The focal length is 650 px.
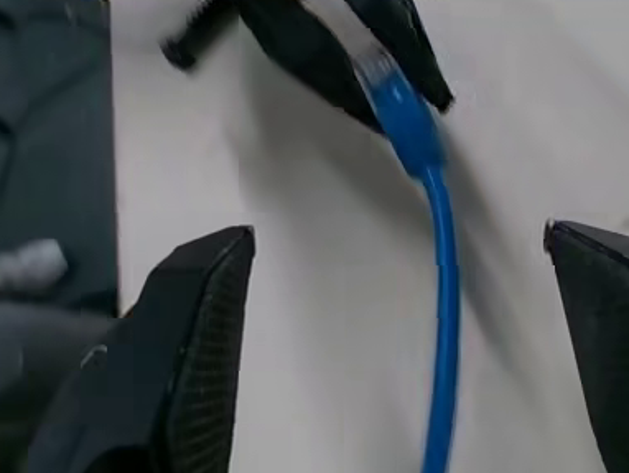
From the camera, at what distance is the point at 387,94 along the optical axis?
157mm

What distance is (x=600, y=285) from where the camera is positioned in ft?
0.270

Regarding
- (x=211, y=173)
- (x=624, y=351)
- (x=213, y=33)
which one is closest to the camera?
(x=624, y=351)

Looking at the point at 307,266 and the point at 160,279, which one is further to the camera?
the point at 307,266

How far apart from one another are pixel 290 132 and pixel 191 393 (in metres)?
0.198

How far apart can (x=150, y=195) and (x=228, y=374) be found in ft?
0.605

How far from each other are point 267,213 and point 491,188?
0.262 feet

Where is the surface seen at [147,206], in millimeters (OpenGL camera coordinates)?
(-64, 12, -252)

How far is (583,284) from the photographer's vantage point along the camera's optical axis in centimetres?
8.9

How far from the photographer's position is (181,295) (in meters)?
0.074

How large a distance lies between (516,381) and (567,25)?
0.157 metres

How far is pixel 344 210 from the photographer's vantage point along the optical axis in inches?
9.06

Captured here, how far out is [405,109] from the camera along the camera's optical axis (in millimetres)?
154

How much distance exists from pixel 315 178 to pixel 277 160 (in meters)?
0.019

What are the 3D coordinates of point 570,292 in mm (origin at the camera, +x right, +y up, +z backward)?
(38, -8, -94)

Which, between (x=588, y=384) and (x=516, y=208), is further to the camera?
(x=516, y=208)

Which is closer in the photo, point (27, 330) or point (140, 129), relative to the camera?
point (140, 129)

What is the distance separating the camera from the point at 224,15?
0.202 meters

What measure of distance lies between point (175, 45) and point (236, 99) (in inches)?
2.53

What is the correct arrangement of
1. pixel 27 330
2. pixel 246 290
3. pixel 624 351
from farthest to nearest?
1. pixel 27 330
2. pixel 246 290
3. pixel 624 351

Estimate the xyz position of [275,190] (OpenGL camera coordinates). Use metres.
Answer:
(-0.014, 0.017, -0.242)

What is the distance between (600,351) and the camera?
8.3 cm

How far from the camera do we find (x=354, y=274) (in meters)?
0.214
